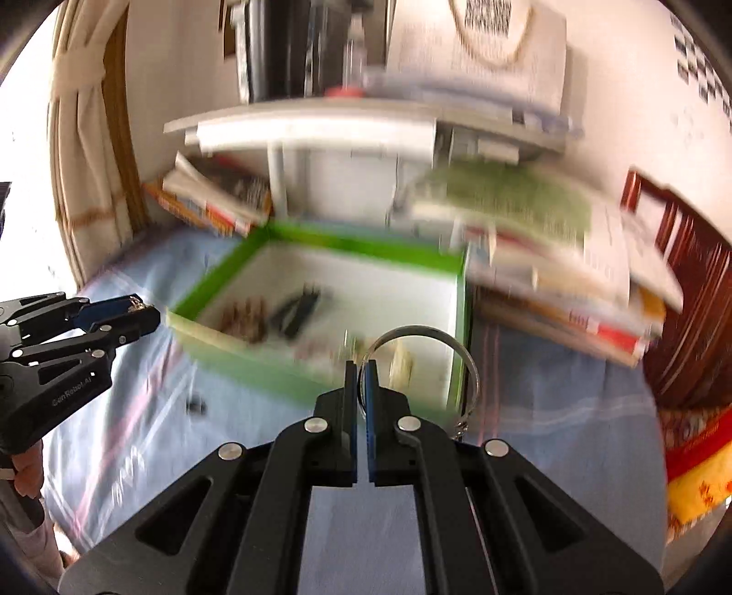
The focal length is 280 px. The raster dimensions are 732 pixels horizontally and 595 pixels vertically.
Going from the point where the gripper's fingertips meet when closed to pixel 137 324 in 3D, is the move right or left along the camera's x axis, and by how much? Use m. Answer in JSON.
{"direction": "left", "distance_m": 0.142}

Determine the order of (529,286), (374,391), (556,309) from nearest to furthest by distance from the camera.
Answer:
(374,391), (529,286), (556,309)

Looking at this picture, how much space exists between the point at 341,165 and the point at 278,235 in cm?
22.2

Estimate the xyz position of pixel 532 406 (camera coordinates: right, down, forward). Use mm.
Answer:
(181, 115, 244)

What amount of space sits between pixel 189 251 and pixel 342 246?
308mm

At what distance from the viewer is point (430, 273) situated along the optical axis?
35.0 cm

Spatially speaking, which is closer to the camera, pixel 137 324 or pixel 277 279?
pixel 137 324

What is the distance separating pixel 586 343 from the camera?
0.286 m

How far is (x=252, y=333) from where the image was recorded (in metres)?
0.308

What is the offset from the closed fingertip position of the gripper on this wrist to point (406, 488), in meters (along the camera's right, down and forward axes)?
(0.036, 0.122, 0.065)

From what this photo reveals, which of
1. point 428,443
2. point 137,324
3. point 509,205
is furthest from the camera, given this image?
point 509,205

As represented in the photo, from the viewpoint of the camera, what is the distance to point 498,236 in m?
0.247

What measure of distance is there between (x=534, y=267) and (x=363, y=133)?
8.11 inches

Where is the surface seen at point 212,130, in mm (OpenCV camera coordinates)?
(-153, -172, 222)

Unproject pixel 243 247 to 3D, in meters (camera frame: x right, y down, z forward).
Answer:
(-0.152, -0.065, 0.336)

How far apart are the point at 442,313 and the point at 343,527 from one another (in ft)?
0.894

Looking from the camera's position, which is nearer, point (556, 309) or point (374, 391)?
point (374, 391)

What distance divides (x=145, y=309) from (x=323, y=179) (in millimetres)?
464

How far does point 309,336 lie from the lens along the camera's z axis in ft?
1.035

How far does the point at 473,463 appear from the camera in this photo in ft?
0.211

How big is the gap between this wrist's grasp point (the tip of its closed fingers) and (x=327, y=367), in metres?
0.162

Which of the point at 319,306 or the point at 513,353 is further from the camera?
the point at 319,306

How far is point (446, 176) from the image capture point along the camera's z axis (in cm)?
29.9

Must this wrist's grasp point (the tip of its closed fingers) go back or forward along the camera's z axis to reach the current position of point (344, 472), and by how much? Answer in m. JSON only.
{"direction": "back", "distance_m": 0.066}

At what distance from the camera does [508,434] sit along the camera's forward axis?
0.739ft

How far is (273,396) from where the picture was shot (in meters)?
0.251

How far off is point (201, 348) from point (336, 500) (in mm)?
185
